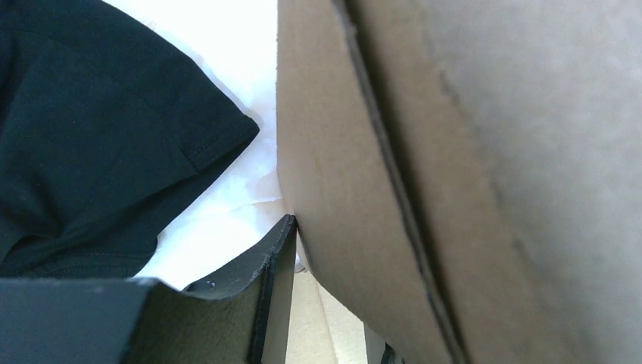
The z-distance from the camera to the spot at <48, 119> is 168 mm.
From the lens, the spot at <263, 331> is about 71 mm away.
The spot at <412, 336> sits 58 mm from the camera.
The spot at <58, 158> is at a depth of 171 mm.
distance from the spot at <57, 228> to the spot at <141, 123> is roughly 71 mm
